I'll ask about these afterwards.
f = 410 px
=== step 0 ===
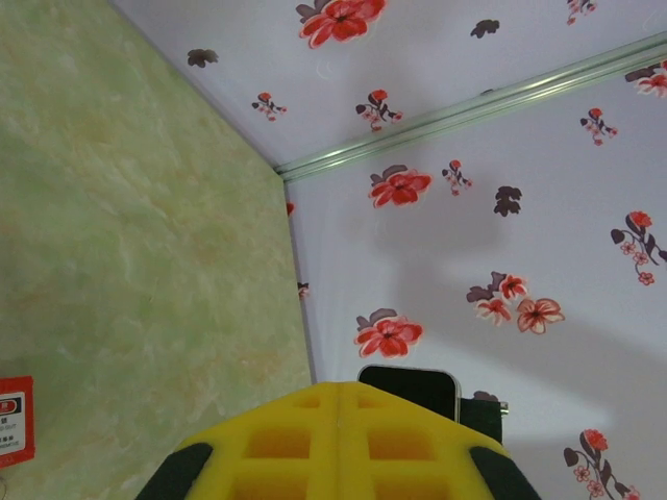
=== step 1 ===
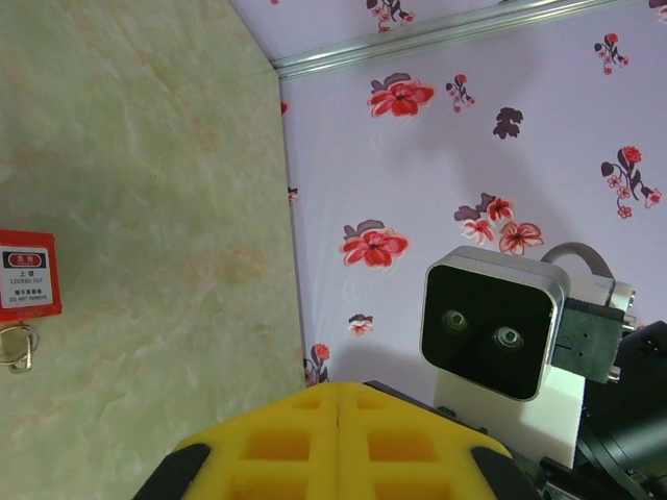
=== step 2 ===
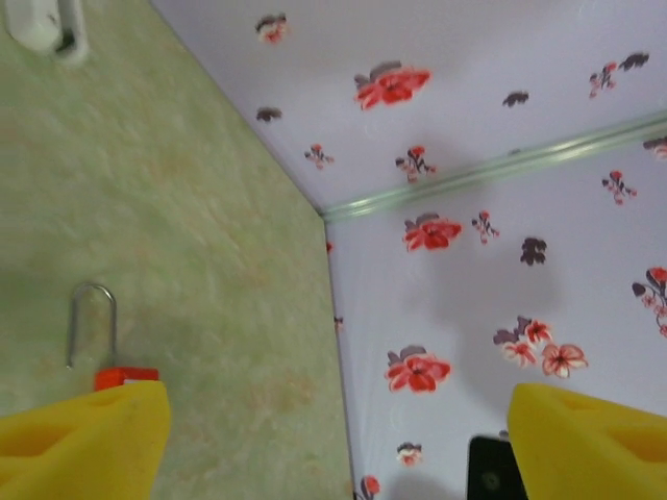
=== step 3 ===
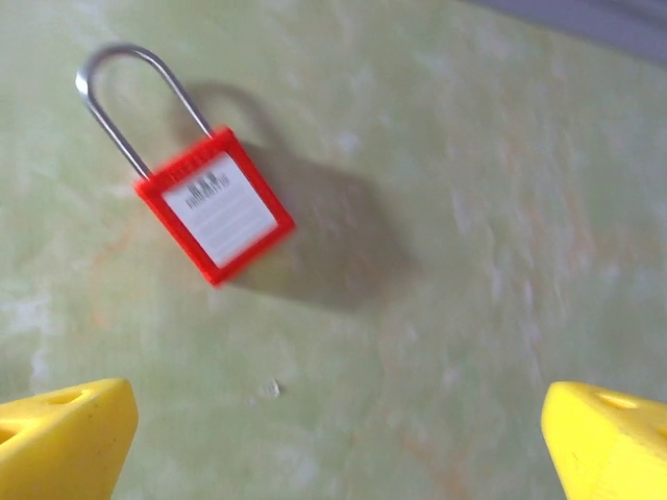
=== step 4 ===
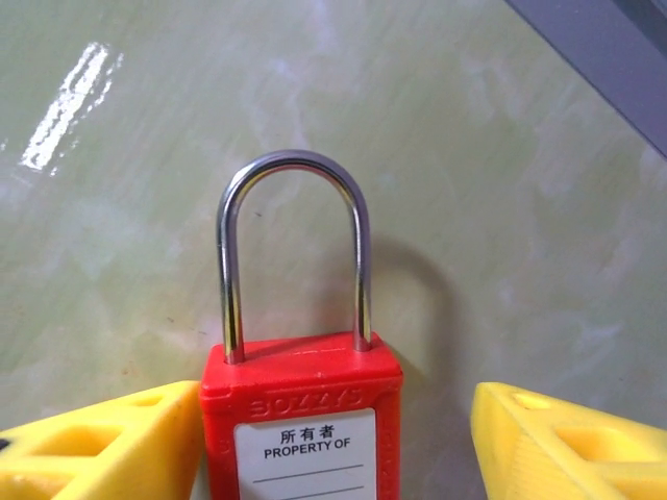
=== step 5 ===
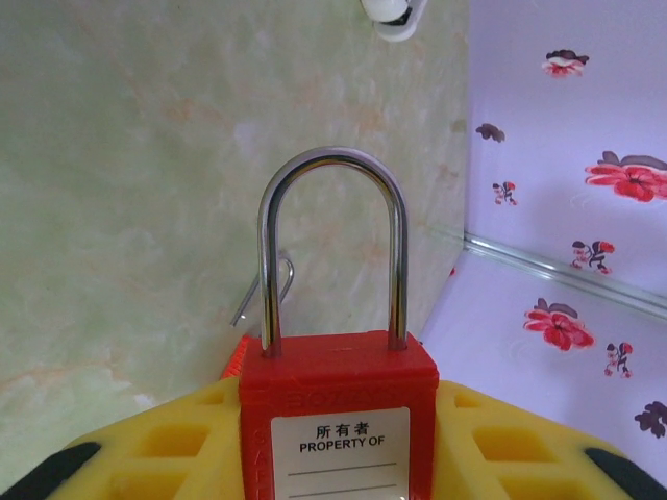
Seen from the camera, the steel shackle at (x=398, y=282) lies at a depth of 8.2cm.
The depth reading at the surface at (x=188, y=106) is 17.8cm.
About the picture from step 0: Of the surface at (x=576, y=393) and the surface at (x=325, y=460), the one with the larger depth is the surface at (x=576, y=393).
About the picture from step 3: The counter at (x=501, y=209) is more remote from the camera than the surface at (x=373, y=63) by 3.5cm.
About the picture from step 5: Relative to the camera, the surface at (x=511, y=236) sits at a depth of 78.9cm.
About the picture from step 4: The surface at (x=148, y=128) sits 8.2cm from the camera.
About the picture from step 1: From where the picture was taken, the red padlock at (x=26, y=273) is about 20.4cm away.
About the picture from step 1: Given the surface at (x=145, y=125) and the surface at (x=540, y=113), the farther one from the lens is the surface at (x=540, y=113).
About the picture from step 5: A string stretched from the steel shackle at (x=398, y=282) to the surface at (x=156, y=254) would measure 14.5cm.
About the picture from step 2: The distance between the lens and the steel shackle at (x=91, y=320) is 27.5cm.
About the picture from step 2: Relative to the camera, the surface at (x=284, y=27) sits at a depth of 52.3cm.
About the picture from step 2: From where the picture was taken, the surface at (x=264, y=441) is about 44.7cm away.
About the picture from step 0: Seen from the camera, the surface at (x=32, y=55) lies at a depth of 31.9cm.
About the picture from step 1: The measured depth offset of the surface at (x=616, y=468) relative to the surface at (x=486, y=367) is 3.4cm.
